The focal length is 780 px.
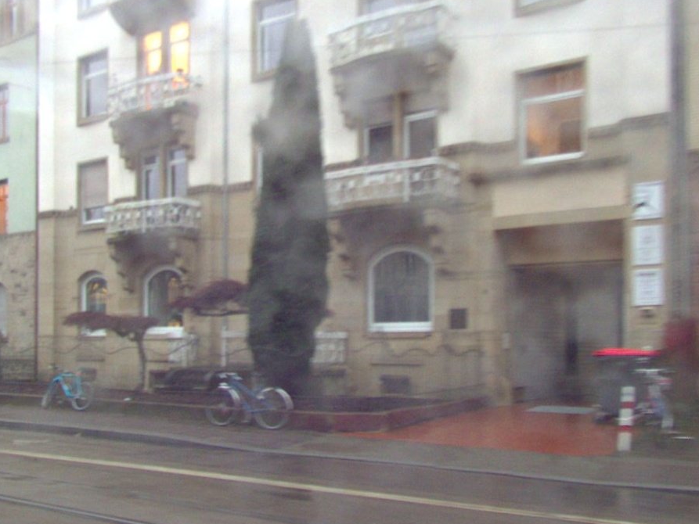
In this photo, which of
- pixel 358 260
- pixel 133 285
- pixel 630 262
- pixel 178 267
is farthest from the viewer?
pixel 133 285

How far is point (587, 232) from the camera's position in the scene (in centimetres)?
1782

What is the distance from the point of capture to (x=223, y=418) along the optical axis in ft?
45.6

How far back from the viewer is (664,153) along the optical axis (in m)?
16.4

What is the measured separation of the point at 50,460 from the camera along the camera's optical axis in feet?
33.5

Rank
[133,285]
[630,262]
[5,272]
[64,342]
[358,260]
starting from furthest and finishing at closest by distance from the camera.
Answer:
[5,272]
[64,342]
[133,285]
[358,260]
[630,262]

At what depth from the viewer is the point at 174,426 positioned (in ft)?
46.7

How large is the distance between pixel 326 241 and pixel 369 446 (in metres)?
4.17

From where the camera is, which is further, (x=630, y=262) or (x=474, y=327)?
(x=474, y=327)

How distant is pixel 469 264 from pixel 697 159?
15.9 ft

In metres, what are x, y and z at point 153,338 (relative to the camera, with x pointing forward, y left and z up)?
(23.09, 5.96, -2.22)

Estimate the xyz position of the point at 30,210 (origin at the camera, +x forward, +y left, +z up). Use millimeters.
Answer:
(26603, 11229, 1789)

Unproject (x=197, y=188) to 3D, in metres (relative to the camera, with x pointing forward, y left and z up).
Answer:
(22.34, 4.38, 2.04)

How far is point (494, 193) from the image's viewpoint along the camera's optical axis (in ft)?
59.1

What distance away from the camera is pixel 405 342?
60.8ft

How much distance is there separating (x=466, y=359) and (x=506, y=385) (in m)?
1.55

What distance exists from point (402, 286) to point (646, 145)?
614 cm

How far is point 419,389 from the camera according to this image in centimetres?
1825

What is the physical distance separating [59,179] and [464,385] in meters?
15.8

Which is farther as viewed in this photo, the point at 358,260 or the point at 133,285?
the point at 133,285

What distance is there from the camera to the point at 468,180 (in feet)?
59.9

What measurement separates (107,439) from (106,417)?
2.77 metres

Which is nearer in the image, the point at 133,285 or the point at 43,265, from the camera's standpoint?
the point at 133,285
